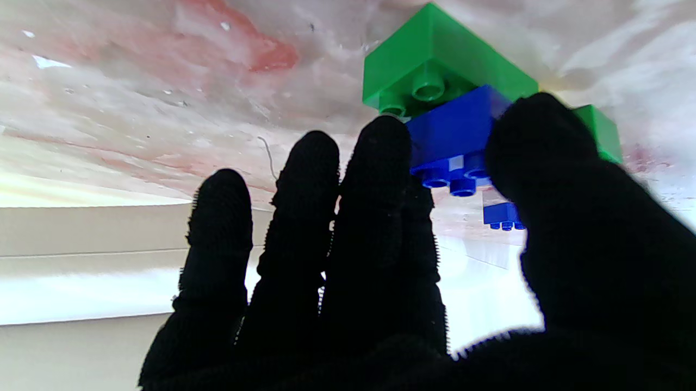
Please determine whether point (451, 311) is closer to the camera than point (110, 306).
No.

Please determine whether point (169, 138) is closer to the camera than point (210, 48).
No.

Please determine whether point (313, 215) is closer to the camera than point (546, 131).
No.

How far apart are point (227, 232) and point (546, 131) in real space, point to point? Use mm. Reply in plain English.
It comes to 100 mm.

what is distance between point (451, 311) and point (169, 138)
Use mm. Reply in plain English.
roughly 519 mm

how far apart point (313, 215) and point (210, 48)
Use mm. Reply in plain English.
It comes to 77 mm.

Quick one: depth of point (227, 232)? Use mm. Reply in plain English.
The depth is 106 mm.

